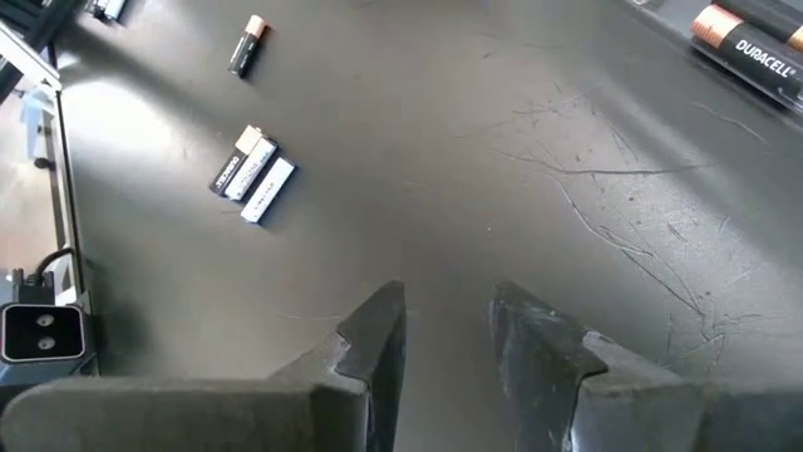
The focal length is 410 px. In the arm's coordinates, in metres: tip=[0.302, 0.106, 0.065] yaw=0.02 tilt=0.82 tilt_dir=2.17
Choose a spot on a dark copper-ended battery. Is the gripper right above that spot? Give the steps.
Dark copper-ended battery: at (747, 47)
Where the gripper would land: (512, 317)
Error right in the image ≈ 0.091 m
Error up in the image ≈ 0.087 m
Image right, in the arm's axes = (cos(yaw), sin(yaw)) = (cos(0.02), sin(0.02)) = (1.000, 0.020)
Image up, in the arm's axes = (-sin(yaw), cos(yaw)) = (-0.020, 1.000)
Move = error right * image right + error up * image up = 0.091 * (1.000, 0.020) + 0.087 * (-0.020, 1.000) = (0.089, 0.089) m
Goal = tip + move = (0.302, 0.106) + (0.089, 0.089) = (0.391, 0.195) m
Length of the move = sqrt(0.089^2 + 0.089^2) = 0.126 m
Lined up (within 0.02 m)? 0.126 >= 0.02, so no
